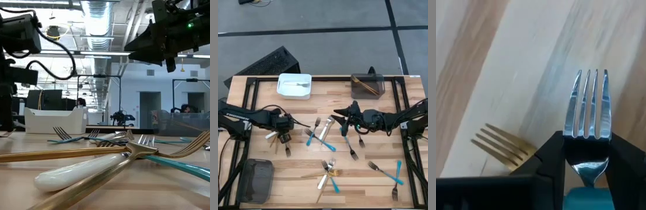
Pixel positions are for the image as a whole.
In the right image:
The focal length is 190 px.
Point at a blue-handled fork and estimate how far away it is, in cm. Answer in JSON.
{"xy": [581, 123], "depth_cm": 9.2}
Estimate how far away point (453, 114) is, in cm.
14.0
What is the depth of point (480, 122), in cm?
13.7
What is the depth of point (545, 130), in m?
0.129
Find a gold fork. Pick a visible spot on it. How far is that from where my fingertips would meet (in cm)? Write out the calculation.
Where the fingertips would meet: at (585, 139), depth ≈ 11.0 cm
Gold fork: at (501, 148), depth ≈ 13.4 cm
Ahead = object depth − fingertip depth = 13.4 − 11.0 = 2.4 cm
Right of the fingertips ≈ -5.7 cm
Down from the fingertips ≈ 1.1 cm
Straight-line distance = √(ahead² + right² + down²) = √(2.4² + (-5.7)² + 1.1²) = 6.3 cm
